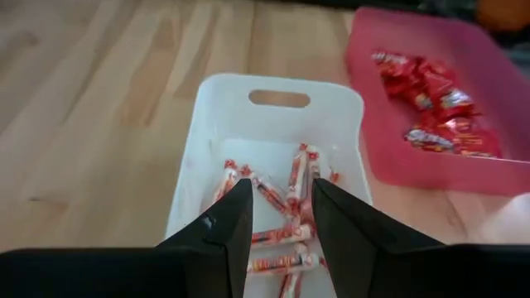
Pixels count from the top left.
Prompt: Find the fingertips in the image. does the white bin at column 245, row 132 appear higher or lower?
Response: higher

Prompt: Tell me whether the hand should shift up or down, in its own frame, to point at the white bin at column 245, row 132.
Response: down

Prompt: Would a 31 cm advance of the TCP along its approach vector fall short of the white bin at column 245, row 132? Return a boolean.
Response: false

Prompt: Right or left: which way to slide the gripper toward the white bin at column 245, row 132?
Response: left

